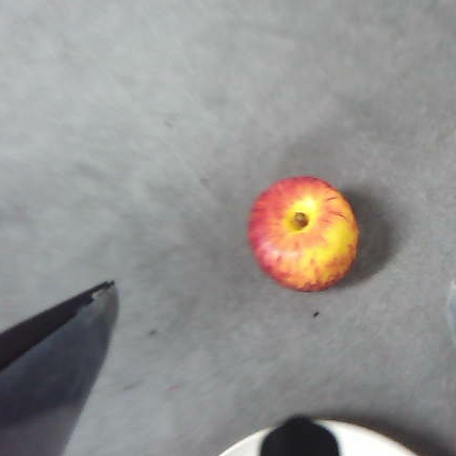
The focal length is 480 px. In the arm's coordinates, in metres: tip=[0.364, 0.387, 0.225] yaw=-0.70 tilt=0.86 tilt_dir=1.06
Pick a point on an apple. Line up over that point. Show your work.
Apple: at (303, 230)
Where the gripper would land: (357, 379)
Error right in the image ≈ -0.021 m
Error up in the image ≈ 0.075 m
Image right, in the arm's axes = (cos(yaw), sin(yaw)) = (cos(-0.70), sin(-0.70)) = (0.765, -0.644)
Image up, in the arm's axes = (-sin(yaw), cos(yaw)) = (0.644, 0.765)
Move = error right × image right + error up × image up = -0.021 × (0.765, -0.644) + 0.075 × (0.644, 0.765) = (0.032, 0.071) m
Goal = tip + move = (0.364, 0.387) + (0.032, 0.071) = (0.396, 0.458) m
Distance to move = √(0.032² + 0.071²) = 0.078 m
Already lined up (within 0.02 m)? 0.078 ≥ 0.02, so no
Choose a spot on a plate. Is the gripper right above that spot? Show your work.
Plate: at (357, 442)
Where the gripper would land: (357, 379)
Error right in the image ≈ -0.001 m
Error up in the image ≈ -0.035 m
Image right, in the arm's axes = (cos(yaw), sin(yaw)) = (cos(-0.70), sin(-0.70)) = (0.765, -0.644)
Image up, in the arm's axes = (-sin(yaw), cos(yaw)) = (0.644, 0.765)
Move = error right × image right + error up × image up = -0.001 × (0.765, -0.644) + (-0.035) × (0.644, 0.765) = (-0.023, -0.026) m
Goal = tip + move = (0.364, 0.387) + (-0.023, -0.026) = (0.341, 0.361) m
Distance to move = √((-0.023)² + (-0.026)²) = 0.035 m
Lined up (within 0.02 m)? 0.035 ≥ 0.02, so no
